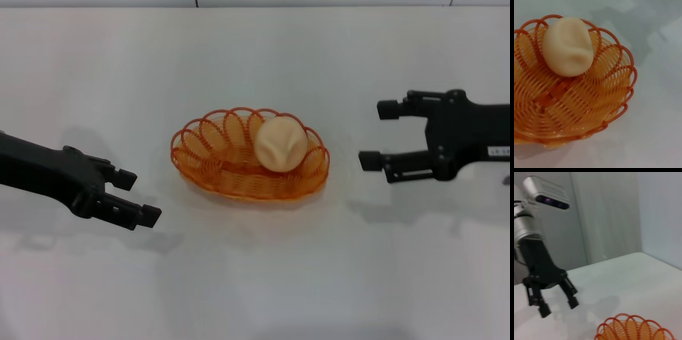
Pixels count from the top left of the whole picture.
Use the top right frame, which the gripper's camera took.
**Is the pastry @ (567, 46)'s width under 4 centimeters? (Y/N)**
N.

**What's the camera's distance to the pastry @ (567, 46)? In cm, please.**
About 30.0 centimeters from the camera.

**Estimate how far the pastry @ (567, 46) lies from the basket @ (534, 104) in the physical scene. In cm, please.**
6.5 centimeters or so.

